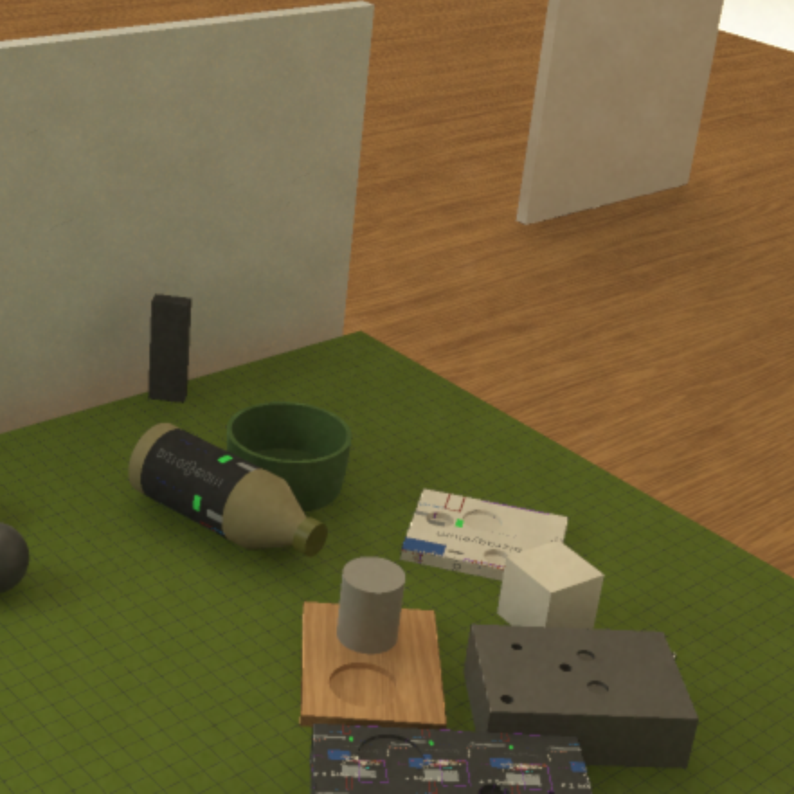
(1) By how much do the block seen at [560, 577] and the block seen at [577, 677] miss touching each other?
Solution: 3 centimeters
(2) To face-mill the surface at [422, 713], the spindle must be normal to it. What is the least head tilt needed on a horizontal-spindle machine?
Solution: 88 deg
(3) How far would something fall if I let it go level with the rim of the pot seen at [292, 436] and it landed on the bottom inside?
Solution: 5 centimeters
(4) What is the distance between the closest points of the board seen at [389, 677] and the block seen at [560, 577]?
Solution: 6 centimeters
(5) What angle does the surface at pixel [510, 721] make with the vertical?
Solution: 2 deg
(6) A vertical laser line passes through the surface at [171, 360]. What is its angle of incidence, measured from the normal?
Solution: 90 deg
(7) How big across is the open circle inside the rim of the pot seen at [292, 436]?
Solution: 11 centimeters
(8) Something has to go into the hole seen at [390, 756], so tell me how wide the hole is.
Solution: 5 centimeters
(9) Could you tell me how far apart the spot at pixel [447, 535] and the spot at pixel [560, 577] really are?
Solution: 15 centimeters
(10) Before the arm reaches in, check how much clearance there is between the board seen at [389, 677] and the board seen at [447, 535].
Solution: 8 centimeters
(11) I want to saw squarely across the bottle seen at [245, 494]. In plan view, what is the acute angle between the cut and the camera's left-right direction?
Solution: 57 deg
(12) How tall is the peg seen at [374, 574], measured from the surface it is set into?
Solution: 6 centimeters
